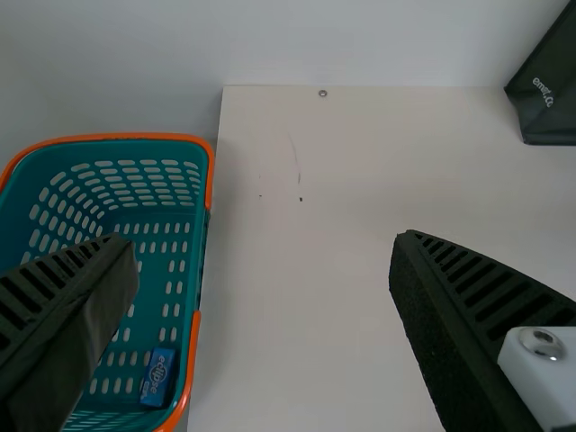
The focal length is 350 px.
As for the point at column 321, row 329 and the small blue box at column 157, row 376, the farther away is the small blue box at column 157, row 376.
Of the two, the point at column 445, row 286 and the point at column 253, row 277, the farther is the point at column 253, row 277.
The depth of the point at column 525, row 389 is 0.061 meters.
